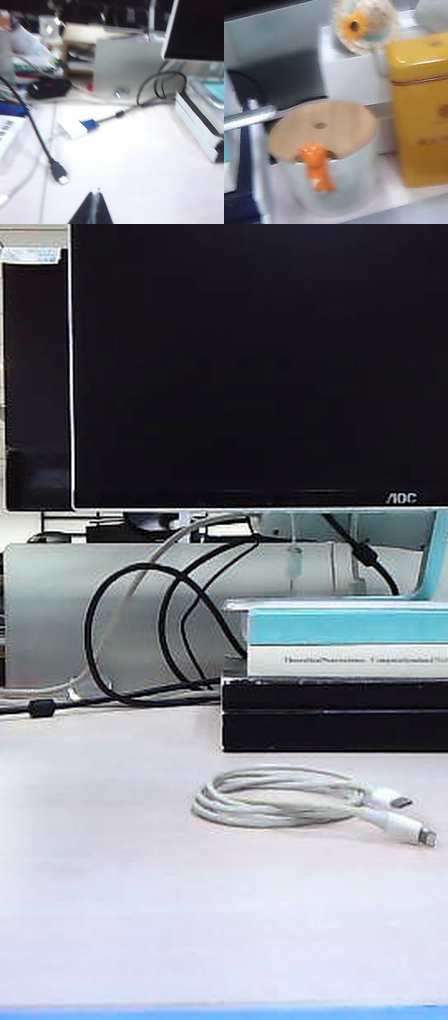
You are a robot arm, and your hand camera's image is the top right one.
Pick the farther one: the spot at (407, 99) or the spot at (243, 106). the spot at (243, 106)
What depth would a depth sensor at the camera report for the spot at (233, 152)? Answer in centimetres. 40.1 cm
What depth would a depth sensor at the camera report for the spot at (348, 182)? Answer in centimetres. 36.4 cm
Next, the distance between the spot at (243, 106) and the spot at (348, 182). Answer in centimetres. 24.5 cm
